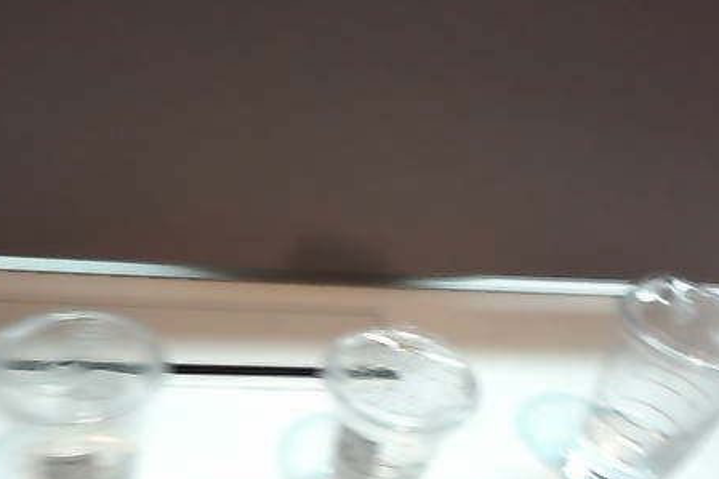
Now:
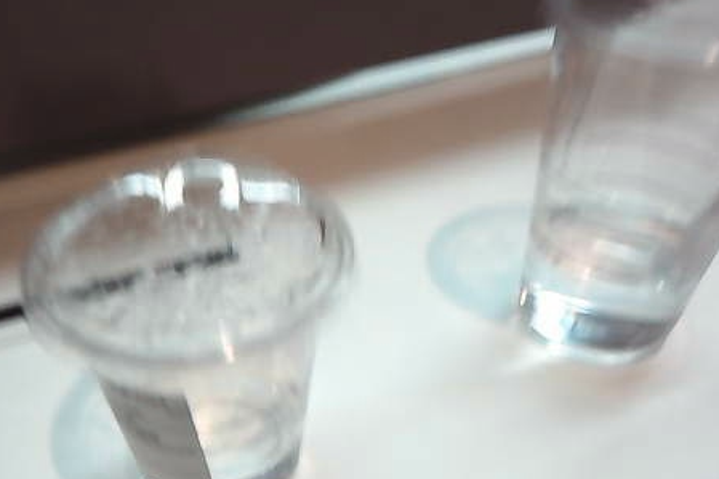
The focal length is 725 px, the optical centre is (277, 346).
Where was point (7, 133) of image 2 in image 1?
[270, 257]
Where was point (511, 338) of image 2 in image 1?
[552, 478]
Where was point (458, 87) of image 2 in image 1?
[570, 304]
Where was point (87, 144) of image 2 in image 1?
[312, 274]
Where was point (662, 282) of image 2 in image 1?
[650, 470]
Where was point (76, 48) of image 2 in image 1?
[331, 221]
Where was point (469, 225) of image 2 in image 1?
[549, 401]
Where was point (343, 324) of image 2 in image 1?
[451, 437]
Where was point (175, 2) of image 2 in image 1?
[399, 210]
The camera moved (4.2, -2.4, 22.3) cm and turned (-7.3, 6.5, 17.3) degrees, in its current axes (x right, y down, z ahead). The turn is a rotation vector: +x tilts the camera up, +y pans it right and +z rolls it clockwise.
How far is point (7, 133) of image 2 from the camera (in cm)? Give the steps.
Match in image 1: (270, 257)
Lens distortion: small
Corrected for the turn = (270, 257) rotated by (7.3, -6.5, -17.3) degrees = (146, 180)
Parallax in x = 146 − 7 = 139 px
Pixels from centre = 146 − 277 = -131 px
Depth = (focal length × move right − pixels from centre × move ahead) / parallax = (725 × 4.2 − (-131) × 22.3) / 139 = (3045 − (-2921.3)) / 139 = 5966.3 / 139 = 42.9 cm
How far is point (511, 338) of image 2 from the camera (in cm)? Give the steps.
Match in image 1: (552, 478)
Lens distortion: small
Corrected for the turn = (552, 478) rotated by (7.3, -6.5, -17.3) degrees = (472, 311)
Parallax in x = 472 − 511 = -39 px
Pixels from centre = 472 − 277 = 195 px
Depth = (focal length × move right − pixels from centre × move ahead) / parallax = (725 × 4.2 − 195 × 22.3) / (-39) = (3045 − 4348.5) / (-39) = -1303.5 / (-39) = 33.4 cm
